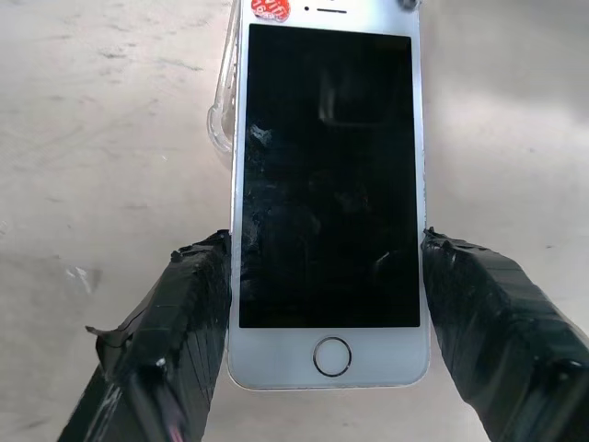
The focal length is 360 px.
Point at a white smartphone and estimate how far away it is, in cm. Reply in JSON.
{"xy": [329, 306], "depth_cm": 9.5}
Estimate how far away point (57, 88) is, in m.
0.11
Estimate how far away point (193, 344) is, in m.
0.06
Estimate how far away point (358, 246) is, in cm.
9.8
